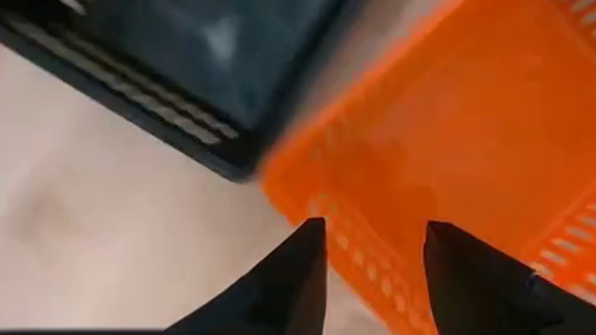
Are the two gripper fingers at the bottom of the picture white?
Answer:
No, the gripper fingers at the bottom of the picture are black.
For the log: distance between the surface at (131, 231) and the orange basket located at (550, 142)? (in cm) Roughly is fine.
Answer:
approximately 18 centimeters
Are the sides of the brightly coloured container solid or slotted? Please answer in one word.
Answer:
Slotted
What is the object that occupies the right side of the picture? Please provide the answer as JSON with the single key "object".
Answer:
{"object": "orange basket"}
